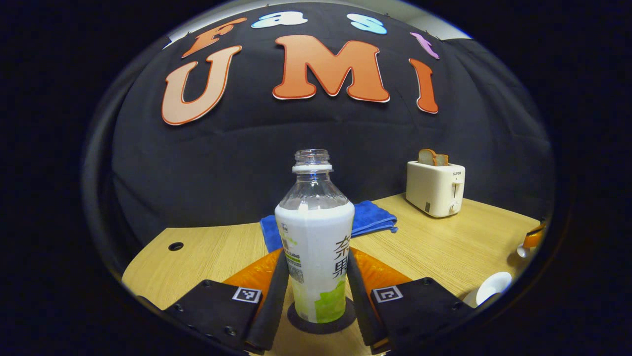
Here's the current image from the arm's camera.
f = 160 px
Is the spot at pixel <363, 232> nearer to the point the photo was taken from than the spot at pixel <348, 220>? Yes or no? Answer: no
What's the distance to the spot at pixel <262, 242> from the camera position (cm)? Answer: Its depth is about 36.0 centimeters.
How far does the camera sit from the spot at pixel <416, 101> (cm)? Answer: 43.6 centimeters from the camera.
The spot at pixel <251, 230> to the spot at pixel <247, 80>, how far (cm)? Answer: Roughly 50.5 centimeters.
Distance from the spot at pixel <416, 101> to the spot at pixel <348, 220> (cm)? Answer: Looks like 60.4 centimeters.
